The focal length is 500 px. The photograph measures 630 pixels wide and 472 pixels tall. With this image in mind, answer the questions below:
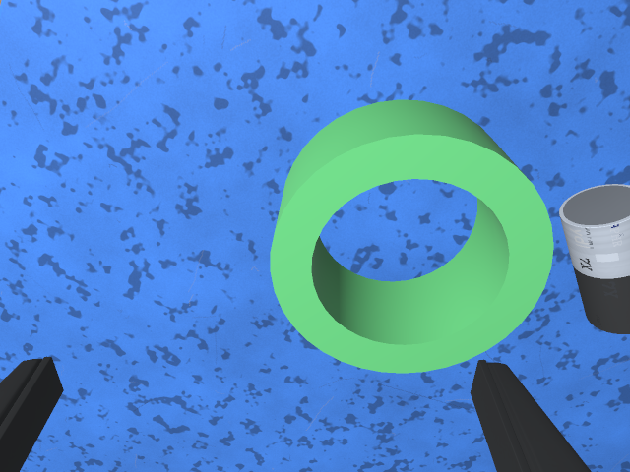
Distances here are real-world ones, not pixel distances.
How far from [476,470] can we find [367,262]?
0.175 metres

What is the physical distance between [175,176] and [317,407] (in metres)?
0.162

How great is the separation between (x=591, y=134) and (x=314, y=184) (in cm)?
12.7

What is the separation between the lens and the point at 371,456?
0.320m

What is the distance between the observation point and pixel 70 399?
0.997 feet

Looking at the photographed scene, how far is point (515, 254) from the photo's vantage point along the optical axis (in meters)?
0.189

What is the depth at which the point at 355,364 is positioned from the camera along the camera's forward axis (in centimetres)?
21.9

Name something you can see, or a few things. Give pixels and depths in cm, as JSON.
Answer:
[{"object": "battery", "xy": [600, 253], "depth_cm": 20.8}]

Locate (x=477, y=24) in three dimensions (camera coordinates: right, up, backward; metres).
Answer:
(0.064, 0.083, -0.195)

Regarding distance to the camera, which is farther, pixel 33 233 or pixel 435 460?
pixel 435 460

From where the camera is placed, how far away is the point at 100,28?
20.1cm

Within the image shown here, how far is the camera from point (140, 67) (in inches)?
8.17

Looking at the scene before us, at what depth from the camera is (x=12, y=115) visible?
219 mm

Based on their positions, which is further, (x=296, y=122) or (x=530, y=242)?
(x=296, y=122)

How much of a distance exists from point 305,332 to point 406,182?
0.268 feet

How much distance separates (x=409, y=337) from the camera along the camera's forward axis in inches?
8.51

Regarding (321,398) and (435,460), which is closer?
(321,398)

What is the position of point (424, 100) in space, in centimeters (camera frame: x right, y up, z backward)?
(4.6, 5.7, -21.0)
